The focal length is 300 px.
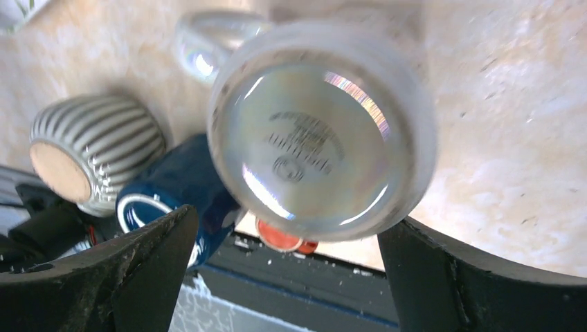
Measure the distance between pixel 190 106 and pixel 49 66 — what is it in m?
0.16

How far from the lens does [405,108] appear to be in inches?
3.34

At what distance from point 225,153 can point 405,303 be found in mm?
88

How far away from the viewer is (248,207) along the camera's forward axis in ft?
0.42

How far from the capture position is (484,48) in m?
0.17

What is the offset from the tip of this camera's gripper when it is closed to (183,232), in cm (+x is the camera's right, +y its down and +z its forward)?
(-4.4, 0.7, -1.9)

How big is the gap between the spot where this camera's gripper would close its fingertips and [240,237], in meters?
0.19

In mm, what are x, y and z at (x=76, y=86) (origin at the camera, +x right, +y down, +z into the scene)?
(-217, -81, 296)

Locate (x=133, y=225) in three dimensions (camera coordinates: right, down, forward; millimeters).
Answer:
(-120, 43, 224)

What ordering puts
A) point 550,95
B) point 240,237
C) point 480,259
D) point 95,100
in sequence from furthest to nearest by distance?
point 240,237 → point 95,100 → point 550,95 → point 480,259

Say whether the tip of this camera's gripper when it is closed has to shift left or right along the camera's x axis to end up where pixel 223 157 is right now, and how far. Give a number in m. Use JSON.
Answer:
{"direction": "left", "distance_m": 0.023}

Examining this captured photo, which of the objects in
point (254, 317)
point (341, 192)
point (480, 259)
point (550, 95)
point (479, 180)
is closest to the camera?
point (480, 259)

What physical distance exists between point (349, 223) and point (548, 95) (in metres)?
0.15

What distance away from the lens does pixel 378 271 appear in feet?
0.92

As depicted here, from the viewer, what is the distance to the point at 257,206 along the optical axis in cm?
12.4

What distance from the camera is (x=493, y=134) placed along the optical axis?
0.19 m

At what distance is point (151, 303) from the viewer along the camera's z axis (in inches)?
3.94

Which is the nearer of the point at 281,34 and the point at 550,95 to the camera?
the point at 281,34

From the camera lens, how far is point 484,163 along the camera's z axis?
200mm

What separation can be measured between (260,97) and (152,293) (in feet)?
0.25

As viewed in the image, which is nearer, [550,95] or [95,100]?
[550,95]

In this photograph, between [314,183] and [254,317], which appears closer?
[314,183]

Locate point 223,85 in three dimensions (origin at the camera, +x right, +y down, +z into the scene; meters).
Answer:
(-0.024, -0.028, 0.102)

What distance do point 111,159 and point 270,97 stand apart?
0.19 metres

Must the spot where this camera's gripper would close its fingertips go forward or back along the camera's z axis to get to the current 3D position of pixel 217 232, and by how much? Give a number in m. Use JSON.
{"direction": "forward", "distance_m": 0.074}

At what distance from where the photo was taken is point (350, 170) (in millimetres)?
101

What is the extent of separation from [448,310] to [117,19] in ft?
0.96
